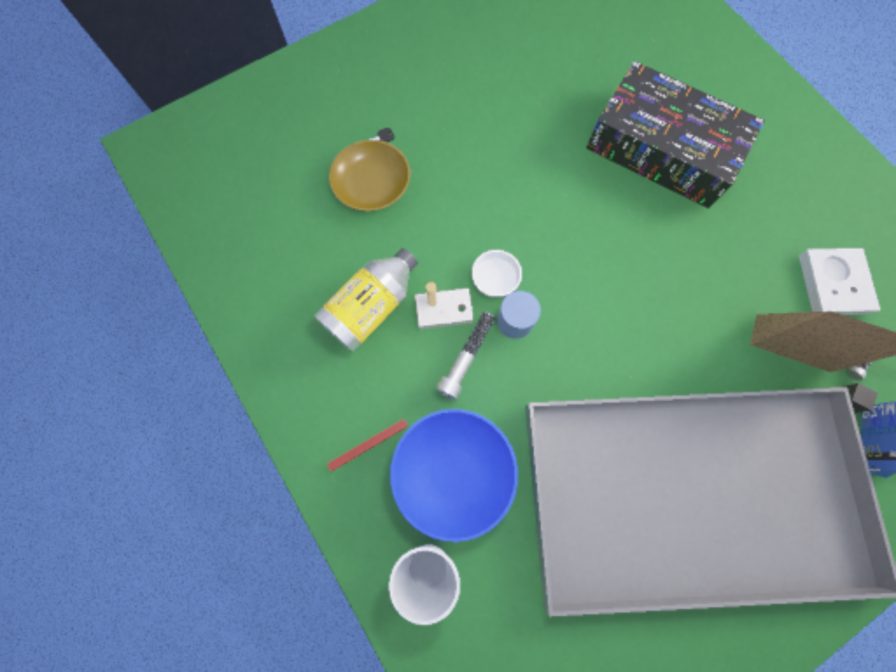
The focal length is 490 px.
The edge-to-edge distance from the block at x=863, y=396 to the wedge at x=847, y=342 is 0.9 in.
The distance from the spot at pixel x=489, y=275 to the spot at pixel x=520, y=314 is 3.6 in.
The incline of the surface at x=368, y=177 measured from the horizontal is 0 deg.
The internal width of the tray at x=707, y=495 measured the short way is 8.8 in.
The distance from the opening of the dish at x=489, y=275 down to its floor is 0.6 in.
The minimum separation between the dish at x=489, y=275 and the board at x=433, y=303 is 0.4 in.
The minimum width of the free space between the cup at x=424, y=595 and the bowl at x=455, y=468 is 0.4 in.
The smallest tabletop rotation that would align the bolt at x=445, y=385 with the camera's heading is 29 deg.
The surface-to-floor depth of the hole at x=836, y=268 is 0.3 in.
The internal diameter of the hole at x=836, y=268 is 1.5 in.
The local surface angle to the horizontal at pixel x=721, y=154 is 0 deg.
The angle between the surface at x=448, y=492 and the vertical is 88 deg.
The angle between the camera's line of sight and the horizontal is 74 deg.
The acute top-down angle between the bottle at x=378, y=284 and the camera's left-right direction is 49 deg.
